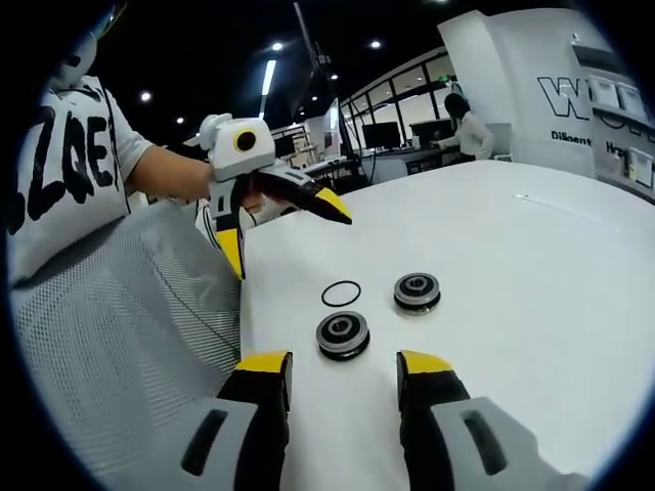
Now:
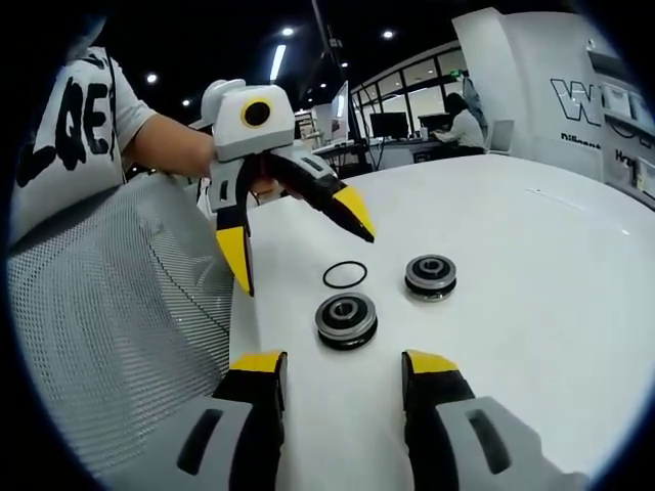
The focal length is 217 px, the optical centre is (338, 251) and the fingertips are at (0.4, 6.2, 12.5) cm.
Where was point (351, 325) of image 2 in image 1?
[347, 339]
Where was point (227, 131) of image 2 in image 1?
[222, 156]
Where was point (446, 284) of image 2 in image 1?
[431, 299]
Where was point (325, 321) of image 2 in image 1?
[324, 336]
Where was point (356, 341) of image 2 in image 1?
[352, 353]
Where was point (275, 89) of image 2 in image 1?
[260, 121]
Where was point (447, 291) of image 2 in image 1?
[433, 304]
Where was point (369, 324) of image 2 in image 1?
[363, 338]
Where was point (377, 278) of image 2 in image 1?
[369, 296]
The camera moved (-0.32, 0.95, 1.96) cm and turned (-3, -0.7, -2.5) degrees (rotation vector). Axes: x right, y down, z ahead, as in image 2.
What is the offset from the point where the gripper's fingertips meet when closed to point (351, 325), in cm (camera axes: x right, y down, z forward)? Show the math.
Match in image 1: (347, 339)
Lens distortion: small
Without the rotation = (347, 339) rotated by (3, 0.7, 2.5) degrees = (346, 326)
Parallax in x = 346 − 351 = -5 px, too small to triangulate
Depth ≈ 13.3 cm
Right of the camera ≈ 0.8 cm
Down from the camera ≈ 4.7 cm
From the fingertips = (right, down, depth) − fingertips = (0.8, 4.7, 13.3) − (0.4, 6.2, 12.5) = (0.4, -1.5, 0.8) cm
Between the fingers? maybe
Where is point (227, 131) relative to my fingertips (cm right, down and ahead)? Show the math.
Match in image 1: (222, 156)
Lens distortion: too large to triangulate
Depth ≈ 14.4 cm
Right of the camera ≈ -9.3 cm
Down from the camera ≈ -10.1 cm
From the fingertips = (right, down, depth) − fingertips = (-9.3, -10.1, 14.4) − (0.4, 6.2, 12.5) = (-9.7, -16.3, 1.9) cm
Between the fingers? no
